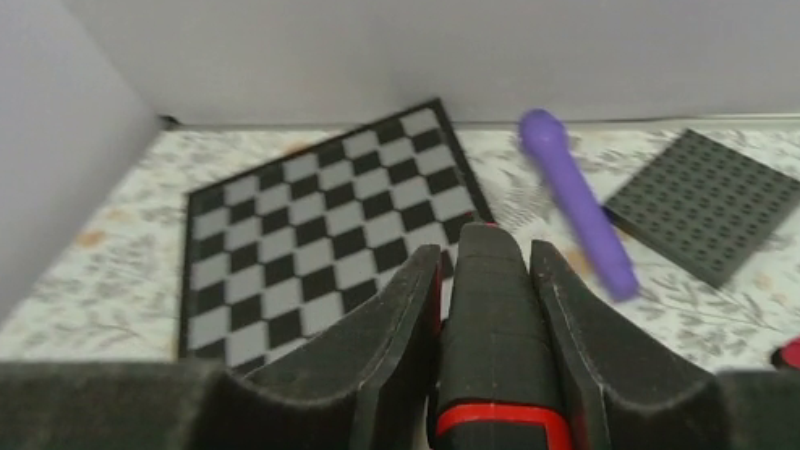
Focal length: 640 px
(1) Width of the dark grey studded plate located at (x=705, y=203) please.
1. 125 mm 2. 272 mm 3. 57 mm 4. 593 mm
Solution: 1. 125 mm
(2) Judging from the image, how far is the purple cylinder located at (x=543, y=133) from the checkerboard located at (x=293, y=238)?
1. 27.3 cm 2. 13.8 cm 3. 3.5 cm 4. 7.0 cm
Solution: 1. 27.3 cm
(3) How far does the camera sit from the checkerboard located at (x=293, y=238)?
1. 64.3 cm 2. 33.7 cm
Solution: 1. 64.3 cm
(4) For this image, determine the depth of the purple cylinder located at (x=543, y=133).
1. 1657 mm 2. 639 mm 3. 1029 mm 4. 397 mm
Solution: 2. 639 mm
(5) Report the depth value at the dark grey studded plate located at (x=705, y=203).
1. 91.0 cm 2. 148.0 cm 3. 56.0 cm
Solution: 3. 56.0 cm
